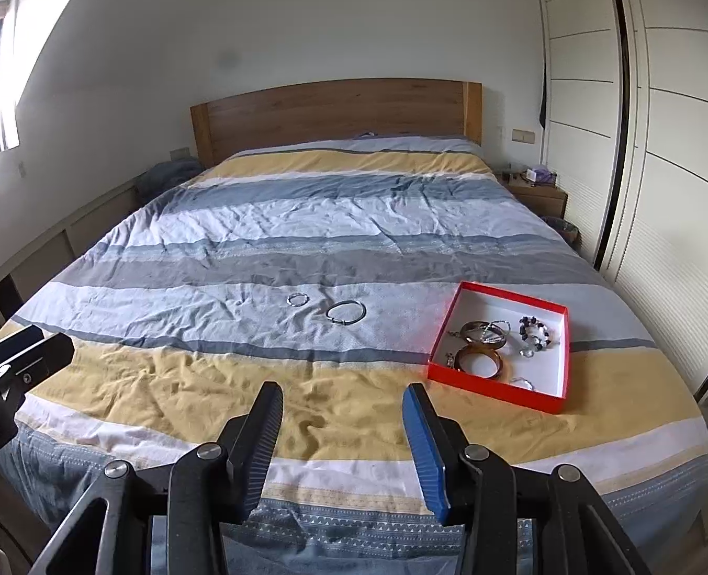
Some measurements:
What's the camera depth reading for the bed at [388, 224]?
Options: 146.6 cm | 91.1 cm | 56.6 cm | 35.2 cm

91.1 cm

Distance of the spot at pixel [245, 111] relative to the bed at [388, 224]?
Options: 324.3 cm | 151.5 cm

151.5 cm

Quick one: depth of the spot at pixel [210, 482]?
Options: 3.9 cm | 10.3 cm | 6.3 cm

6.3 cm

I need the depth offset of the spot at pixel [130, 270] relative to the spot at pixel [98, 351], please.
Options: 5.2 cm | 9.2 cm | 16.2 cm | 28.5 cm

28.5 cm

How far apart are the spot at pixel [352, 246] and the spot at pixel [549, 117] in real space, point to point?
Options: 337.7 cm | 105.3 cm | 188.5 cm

188.5 cm

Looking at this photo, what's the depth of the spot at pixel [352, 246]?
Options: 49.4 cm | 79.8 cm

79.8 cm

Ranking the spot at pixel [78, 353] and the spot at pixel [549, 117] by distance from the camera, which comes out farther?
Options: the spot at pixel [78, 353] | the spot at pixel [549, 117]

the spot at pixel [549, 117]

